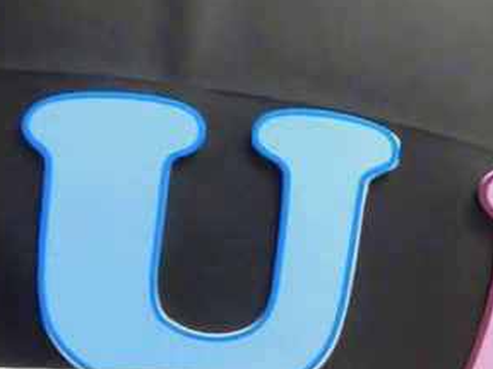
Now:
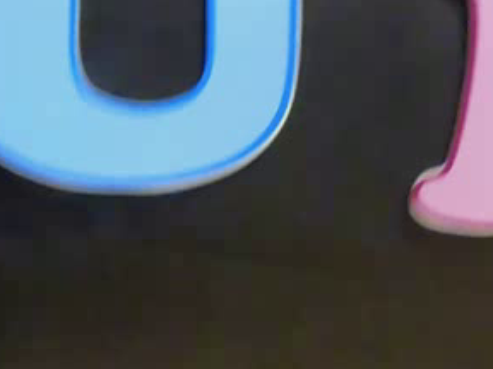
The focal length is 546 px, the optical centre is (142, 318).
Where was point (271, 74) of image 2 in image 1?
[323, 314]
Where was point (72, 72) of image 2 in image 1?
[150, 299]
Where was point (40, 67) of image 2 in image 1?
[121, 289]
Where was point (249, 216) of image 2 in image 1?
out of view
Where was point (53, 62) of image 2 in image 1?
[134, 286]
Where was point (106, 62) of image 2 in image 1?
[180, 290]
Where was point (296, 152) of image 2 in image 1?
out of view
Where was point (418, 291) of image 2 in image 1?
out of view
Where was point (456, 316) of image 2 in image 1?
out of view
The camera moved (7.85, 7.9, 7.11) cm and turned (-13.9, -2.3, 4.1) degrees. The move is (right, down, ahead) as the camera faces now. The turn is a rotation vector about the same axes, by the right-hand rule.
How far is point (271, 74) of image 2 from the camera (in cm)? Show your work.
Same point in image 1: (323, 314)
Lens distortion: too large to triangulate
Estimated depth ≈ 38.3 cm
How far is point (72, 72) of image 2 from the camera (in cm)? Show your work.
Same point in image 1: (150, 299)
Lens distortion: too large to triangulate
Estimated depth ≈ 40.7 cm
